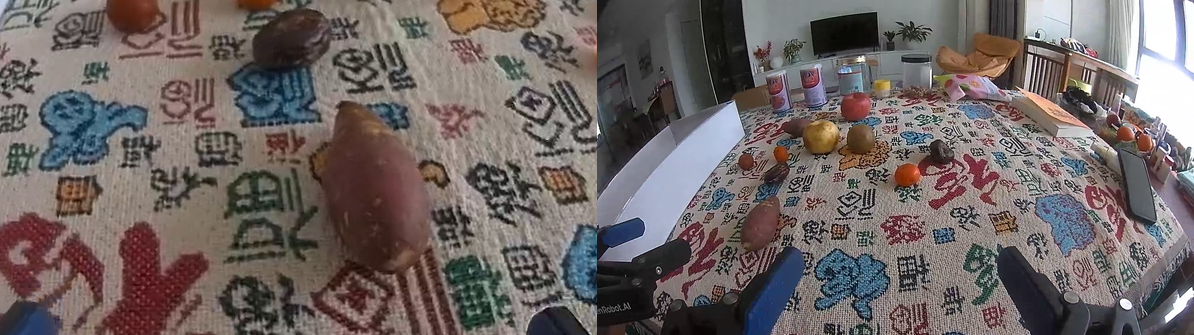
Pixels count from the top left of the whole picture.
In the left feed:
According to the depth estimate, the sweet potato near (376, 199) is 20 cm from the camera.
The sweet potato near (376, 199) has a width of 4 cm.
